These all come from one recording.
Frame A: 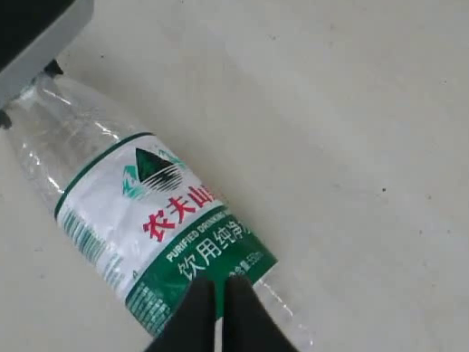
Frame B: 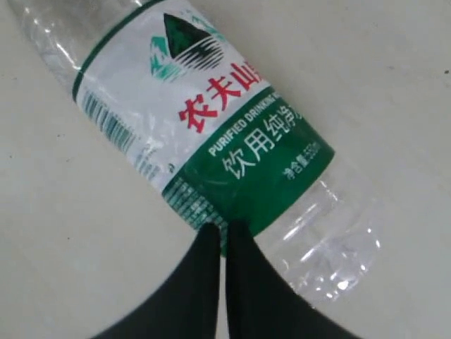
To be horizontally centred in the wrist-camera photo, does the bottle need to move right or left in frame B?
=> Left.
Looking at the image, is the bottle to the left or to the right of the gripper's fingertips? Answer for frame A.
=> Left.
